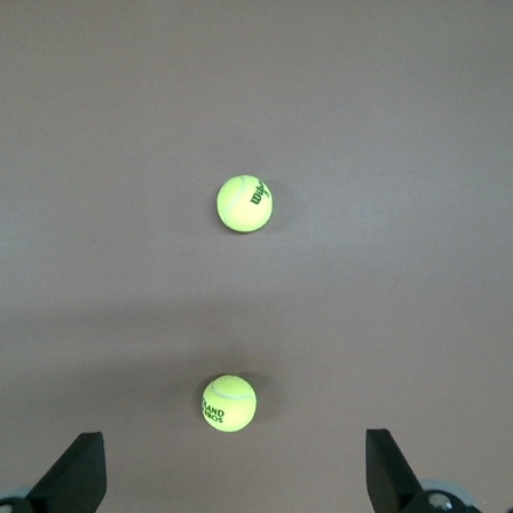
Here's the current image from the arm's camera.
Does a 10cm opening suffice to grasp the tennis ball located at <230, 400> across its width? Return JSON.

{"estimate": true}

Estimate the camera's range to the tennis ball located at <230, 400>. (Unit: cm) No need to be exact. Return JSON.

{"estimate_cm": 53}

